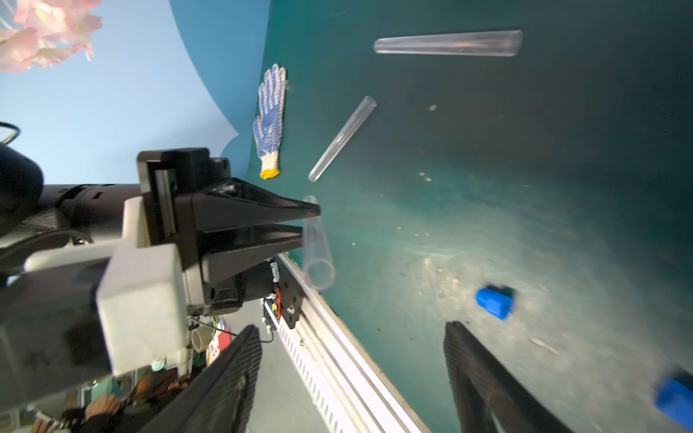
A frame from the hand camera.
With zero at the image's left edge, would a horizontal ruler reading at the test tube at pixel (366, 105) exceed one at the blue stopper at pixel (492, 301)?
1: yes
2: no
2
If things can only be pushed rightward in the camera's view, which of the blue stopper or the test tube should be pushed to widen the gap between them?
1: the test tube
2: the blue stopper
2
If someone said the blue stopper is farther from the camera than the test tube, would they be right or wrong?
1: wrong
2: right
1
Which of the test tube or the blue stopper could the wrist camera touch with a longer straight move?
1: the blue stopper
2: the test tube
2
